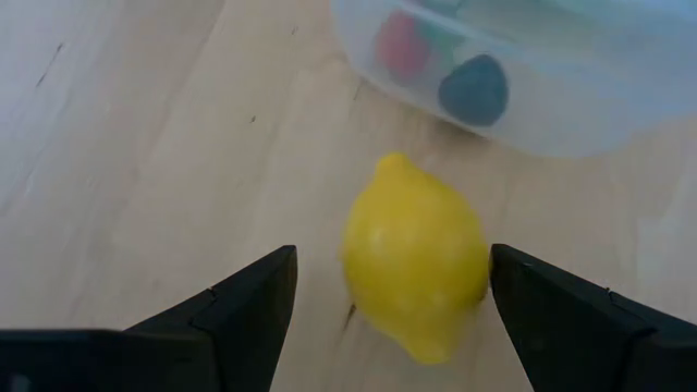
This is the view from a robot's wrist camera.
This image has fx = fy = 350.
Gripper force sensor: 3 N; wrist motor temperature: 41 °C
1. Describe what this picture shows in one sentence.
A yellow lemon sits on a light wooden surface between two black gripper fingers, with a translucent plastic container holding some colored objects behind it.
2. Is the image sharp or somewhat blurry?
Somewhat blurry
3. In this image, is the yellow lemon at <414, 256> less than 40 millimeters from the tips of the fingers?
Yes.
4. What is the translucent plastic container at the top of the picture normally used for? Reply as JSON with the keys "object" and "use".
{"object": "translucent plastic container", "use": "holding or storing things"}
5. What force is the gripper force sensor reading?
The gripper force sensor reads 3 N.
